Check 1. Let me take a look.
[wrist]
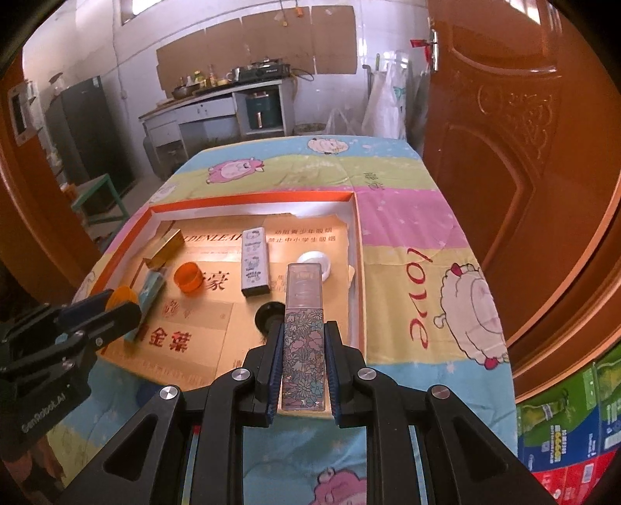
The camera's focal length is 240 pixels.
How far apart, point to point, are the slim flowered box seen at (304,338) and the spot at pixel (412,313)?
I get 4.9 in.

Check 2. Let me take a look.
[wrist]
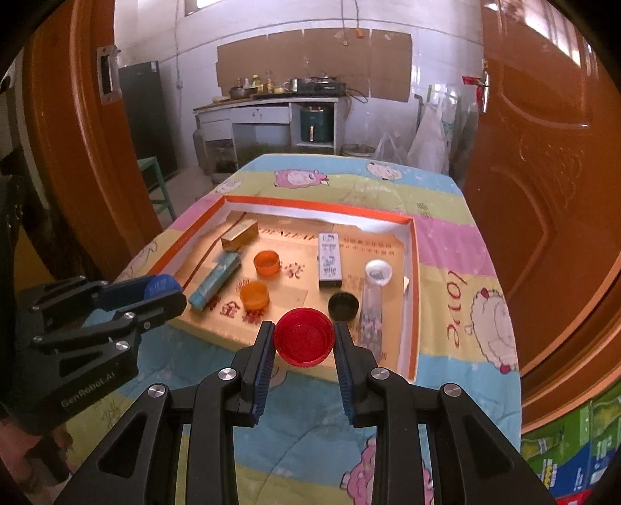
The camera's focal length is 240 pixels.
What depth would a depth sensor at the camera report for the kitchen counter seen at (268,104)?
56.2 in or so.

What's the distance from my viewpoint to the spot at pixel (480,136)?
The spot at pixel (480,136) sits about 26.4 in away.

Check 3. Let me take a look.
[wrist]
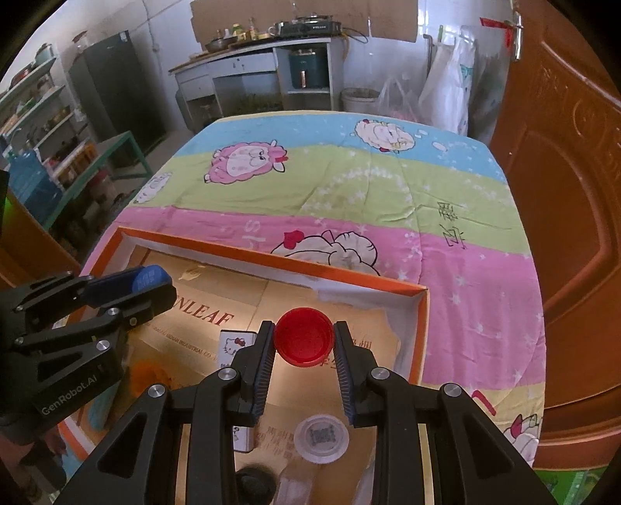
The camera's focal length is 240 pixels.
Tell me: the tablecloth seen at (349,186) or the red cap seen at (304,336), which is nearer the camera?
That would be the red cap.

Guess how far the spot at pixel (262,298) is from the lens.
About 6.8 in from the camera.

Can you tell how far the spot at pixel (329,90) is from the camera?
About 46.5 in from the camera.

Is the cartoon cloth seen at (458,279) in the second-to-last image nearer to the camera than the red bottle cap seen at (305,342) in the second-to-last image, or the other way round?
The red bottle cap, by the look of it.

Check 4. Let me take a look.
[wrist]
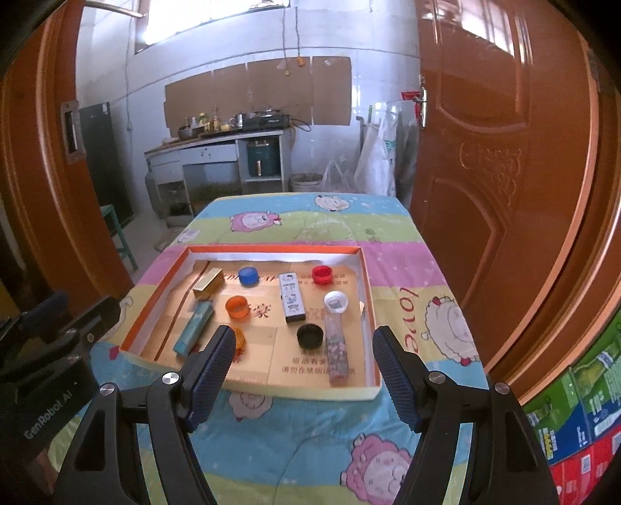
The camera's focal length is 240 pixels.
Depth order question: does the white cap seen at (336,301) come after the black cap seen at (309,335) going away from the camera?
yes

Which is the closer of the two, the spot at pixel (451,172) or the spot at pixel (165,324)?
Going with the spot at pixel (165,324).

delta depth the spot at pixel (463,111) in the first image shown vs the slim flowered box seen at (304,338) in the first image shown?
The gap is 15.1 in.

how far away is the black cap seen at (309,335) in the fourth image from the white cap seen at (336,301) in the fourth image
About 2.5 in, straight-line.

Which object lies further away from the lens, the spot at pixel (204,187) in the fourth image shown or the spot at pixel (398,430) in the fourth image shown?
The spot at pixel (204,187) in the fourth image shown, it's more distant.

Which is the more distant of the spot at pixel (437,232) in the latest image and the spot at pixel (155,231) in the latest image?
The spot at pixel (155,231) in the latest image is more distant.

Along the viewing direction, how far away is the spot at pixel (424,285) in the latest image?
It's 13.4 in away.

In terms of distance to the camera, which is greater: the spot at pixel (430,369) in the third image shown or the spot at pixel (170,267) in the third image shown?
I'd go with the spot at pixel (170,267) in the third image shown.

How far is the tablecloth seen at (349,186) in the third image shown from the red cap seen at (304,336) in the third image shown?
Around 6.9 in.

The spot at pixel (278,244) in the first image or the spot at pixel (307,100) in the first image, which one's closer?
the spot at pixel (278,244) in the first image

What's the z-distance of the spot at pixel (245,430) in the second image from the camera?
I'd estimate 6.1 in.

